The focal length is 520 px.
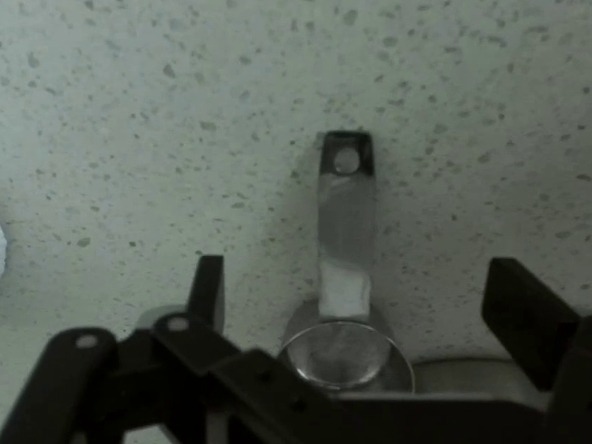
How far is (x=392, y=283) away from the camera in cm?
21.3

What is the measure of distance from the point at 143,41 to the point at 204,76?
2.0cm

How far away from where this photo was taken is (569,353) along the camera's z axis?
10.3 centimetres

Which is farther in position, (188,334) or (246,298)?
(246,298)

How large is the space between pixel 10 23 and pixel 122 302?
132 millimetres

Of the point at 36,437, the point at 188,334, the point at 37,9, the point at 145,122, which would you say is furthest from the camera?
the point at 145,122

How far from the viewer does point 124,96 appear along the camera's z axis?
0.524 ft

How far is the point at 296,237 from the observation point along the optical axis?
0.651 ft

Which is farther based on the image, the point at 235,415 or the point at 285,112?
the point at 285,112

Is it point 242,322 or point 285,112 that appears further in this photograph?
point 242,322

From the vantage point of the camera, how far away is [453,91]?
0.154 meters

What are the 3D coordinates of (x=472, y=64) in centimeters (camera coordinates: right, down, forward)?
(4.9, -4.4, 14.8)

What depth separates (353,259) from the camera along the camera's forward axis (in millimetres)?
179

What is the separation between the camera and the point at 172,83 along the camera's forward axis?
156 mm

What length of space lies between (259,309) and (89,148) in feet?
0.334

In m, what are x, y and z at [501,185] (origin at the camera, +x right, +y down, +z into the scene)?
(0.067, -0.012, 0.176)

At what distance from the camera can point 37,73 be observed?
156mm

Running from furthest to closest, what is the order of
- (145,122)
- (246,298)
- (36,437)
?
(246,298)
(145,122)
(36,437)

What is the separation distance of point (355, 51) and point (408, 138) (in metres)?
0.034

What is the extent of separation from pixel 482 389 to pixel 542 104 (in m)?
0.133

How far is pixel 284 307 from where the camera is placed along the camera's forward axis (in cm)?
23.0

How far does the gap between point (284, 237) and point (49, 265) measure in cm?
10.6

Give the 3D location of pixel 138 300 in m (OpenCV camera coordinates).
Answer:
(-0.072, 0.036, 0.233)
